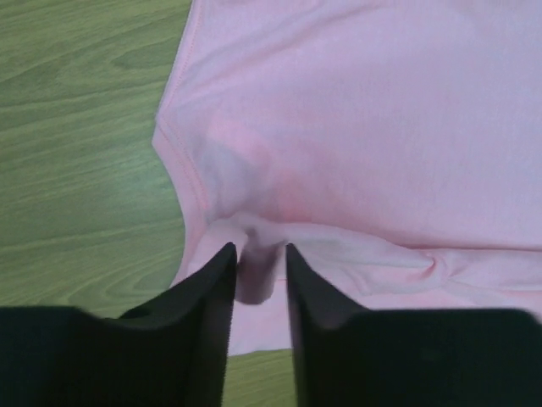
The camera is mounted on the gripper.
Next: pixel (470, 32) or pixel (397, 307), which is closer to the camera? pixel (470, 32)
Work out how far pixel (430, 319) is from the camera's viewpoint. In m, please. 0.032
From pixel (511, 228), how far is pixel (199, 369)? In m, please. 0.300
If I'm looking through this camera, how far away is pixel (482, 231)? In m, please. 0.278
